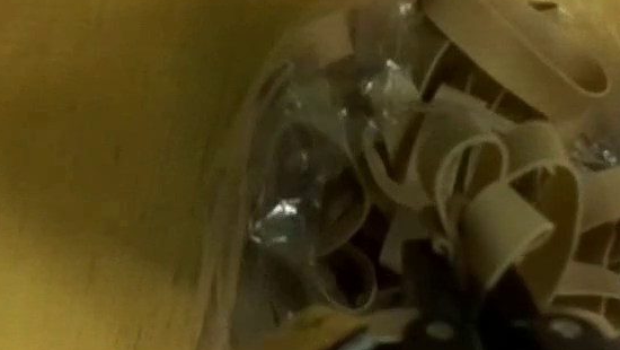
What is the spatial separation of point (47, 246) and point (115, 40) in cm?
12.3

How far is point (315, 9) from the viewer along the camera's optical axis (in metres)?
0.356

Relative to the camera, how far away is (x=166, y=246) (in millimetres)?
419

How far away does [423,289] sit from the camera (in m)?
0.143

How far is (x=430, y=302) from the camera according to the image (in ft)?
0.450

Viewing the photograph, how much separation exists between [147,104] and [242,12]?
0.217 ft

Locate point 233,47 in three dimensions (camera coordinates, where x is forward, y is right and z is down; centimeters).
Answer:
(37.1, -3.4, -5.6)

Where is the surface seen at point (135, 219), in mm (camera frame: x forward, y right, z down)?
(416, -88, 23)

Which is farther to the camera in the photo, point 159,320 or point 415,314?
point 159,320

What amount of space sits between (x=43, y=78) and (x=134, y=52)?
5.0 cm

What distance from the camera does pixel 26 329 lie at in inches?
18.09

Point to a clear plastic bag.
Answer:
[284,142]

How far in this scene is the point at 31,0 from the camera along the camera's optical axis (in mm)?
384

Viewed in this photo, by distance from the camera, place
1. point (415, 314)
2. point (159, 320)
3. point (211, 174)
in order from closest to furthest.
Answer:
point (415, 314) → point (211, 174) → point (159, 320)

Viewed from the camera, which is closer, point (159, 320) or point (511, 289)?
point (511, 289)

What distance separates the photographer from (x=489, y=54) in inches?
7.43

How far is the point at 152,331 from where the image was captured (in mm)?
441

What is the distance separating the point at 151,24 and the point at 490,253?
0.869ft
